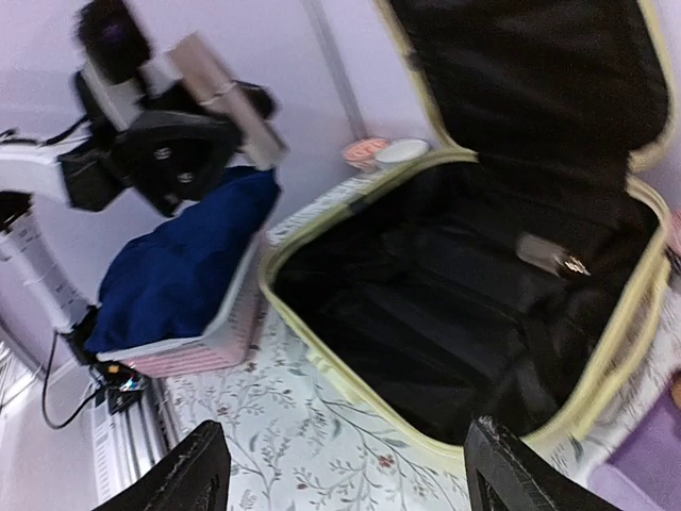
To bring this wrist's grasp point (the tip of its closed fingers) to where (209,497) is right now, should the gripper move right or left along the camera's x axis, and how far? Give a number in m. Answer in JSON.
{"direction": "left", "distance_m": 0.037}

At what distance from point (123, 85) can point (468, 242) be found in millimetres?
478

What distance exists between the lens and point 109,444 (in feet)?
1.401

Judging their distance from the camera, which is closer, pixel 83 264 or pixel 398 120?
pixel 83 264

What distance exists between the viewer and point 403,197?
0.589 metres

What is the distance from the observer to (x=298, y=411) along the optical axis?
0.400 meters

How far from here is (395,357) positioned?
39.9 cm

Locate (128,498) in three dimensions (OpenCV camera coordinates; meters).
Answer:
(-0.043, 0.049, 0.052)

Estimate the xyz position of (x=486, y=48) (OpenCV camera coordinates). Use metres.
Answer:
(0.204, -0.290, 0.428)

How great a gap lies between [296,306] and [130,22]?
396 millimetres

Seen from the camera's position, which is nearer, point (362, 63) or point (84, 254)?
point (84, 254)

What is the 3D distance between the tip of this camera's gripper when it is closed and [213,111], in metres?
0.147

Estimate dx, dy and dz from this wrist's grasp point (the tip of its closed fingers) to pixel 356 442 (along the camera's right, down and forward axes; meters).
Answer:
(0.014, 0.144, 0.250)

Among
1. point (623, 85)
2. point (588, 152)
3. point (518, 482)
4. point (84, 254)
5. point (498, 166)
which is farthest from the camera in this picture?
point (84, 254)

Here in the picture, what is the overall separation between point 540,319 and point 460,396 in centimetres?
11.9

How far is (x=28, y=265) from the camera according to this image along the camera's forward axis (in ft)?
1.269

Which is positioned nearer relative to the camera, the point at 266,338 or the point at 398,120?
the point at 266,338

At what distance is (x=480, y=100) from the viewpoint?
501 mm

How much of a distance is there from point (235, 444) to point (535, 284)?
41.6cm

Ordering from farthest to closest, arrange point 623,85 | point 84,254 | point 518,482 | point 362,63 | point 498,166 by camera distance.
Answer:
point 362,63, point 84,254, point 498,166, point 623,85, point 518,482

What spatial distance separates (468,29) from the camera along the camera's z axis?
42.8 cm

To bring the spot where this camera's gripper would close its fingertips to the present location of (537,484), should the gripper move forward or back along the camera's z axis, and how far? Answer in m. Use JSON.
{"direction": "back", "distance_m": 0.039}

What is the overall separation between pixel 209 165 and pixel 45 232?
0.694 metres

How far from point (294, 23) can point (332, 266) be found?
2.057 feet

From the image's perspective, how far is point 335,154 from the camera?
3.092ft

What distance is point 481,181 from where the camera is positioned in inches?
21.57

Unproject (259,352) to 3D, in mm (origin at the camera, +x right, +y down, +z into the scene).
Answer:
(-121, 144, 504)
